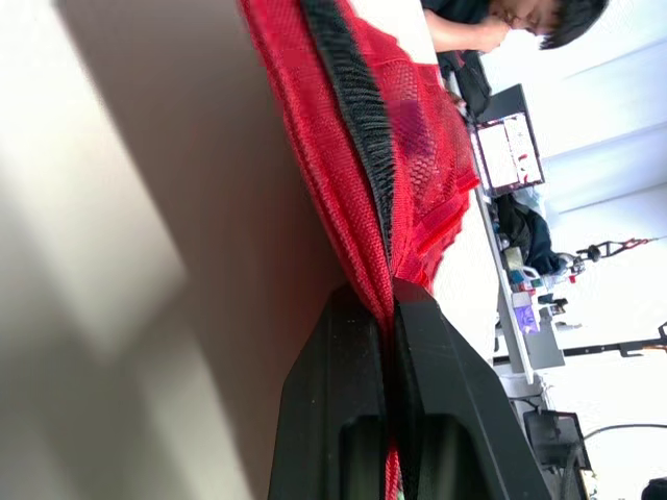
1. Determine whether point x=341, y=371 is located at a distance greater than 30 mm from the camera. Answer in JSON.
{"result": true}
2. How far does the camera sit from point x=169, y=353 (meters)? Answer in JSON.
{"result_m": 0.082}
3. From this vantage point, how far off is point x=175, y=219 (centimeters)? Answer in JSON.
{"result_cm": 9.1}
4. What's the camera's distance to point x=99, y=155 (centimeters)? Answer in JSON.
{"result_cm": 8.2}
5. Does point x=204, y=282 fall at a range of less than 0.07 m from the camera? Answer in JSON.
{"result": false}
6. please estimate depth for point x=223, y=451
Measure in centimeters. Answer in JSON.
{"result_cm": 8.7}
